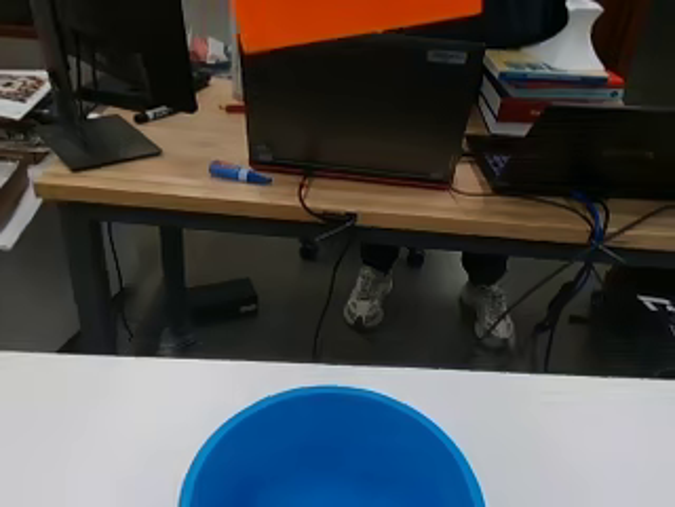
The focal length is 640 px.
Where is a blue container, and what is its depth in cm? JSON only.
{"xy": [313, 446], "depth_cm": 43.7}
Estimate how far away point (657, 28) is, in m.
3.369
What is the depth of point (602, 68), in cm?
132.9
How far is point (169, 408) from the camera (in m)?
0.523
